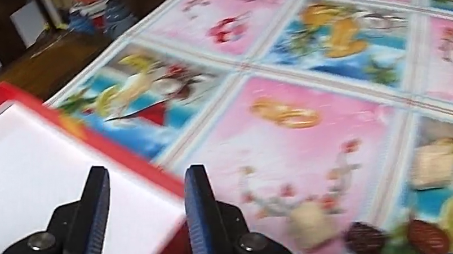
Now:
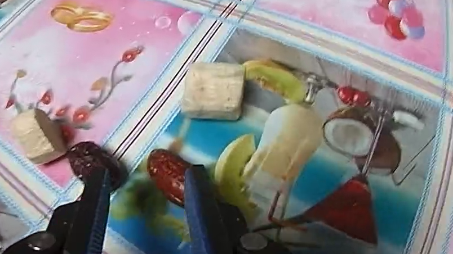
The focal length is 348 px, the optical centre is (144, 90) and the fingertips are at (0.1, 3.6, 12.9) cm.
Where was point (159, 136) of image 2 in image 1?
[399, 208]
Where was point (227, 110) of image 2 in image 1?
[447, 180]
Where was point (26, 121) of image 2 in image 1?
[311, 215]
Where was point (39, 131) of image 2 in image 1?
[323, 222]
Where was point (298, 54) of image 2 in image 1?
out of view
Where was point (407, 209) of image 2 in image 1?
out of view
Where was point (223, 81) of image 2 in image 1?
[443, 159]
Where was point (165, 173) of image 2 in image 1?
[423, 237]
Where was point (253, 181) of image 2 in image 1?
out of view
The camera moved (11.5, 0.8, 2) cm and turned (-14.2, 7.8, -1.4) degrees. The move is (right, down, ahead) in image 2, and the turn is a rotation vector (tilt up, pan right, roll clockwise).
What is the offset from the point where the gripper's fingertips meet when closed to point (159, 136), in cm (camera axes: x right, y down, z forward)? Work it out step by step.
Match in image 1: (399, 208)
Lens distortion: too large to triangulate
Estimated depth ≈ 16.2 cm
Right of the camera = (x − centre x) × depth ÷ focal length = (159 − 144) × 16.2 ÷ 348 = 0.7 cm
Down from the camera = (y − centre y) × depth ÷ focal length = (136 − 90) × 16.2 ÷ 348 = 2.1 cm
Offset = (right, down, depth) − fingertips = (0.7, 2.1, 16.2) − (0.1, 3.6, 12.9) = (0.6, -1.5, 3.3) cm
Is that point where the fingertips would close? no
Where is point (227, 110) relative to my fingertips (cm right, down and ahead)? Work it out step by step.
Match in image 1: (447, 180)
Lens distortion: too large to triangulate
Estimated depth ≈ 14.6 cm
Right of the camera = (x − centre x) × depth ÷ focal length = (227 − 144) × 14.6 ÷ 348 = 3.5 cm
Down from the camera = (y − centre y) × depth ÷ focal length = (110 − 90) × 14.6 ÷ 348 = 0.8 cm
Offset = (right, down, depth) − fingertips = (3.5, 0.8, 14.6) − (0.1, 3.6, 12.9) = (3.4, -2.8, 1.7) cm
Is that point where the fingertips would close? no
